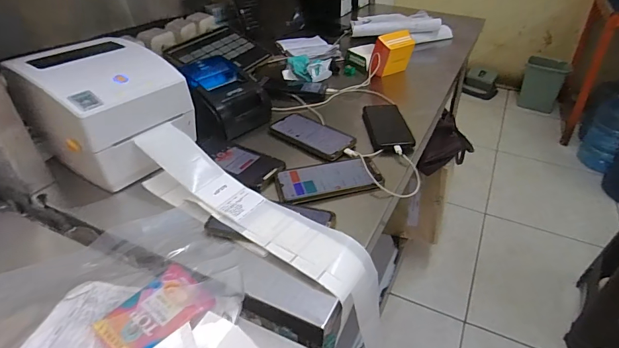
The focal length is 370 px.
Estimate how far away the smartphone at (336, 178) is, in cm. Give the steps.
Opposite edges: (276, 192), (381, 174)
Physical size across the line of sight ≈ 17.5 cm
Size in the image = √((381 − 276)² + (192 − 174)²) = 107 px
Depth = focal length × physical size ÷ size in the image = 370 × 17.5 ÷ 107 = 60.5 cm
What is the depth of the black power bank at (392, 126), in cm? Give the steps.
Opposite edges: (363, 107), (411, 152)
Physical size across the line of sight ≈ 13.7 cm
Size in the image = √((411 − 363)² + (152 − 107)²) = 66 px
Depth = focal length × physical size ÷ size in the image = 370 × 13.7 ÷ 66 = 76.8 cm
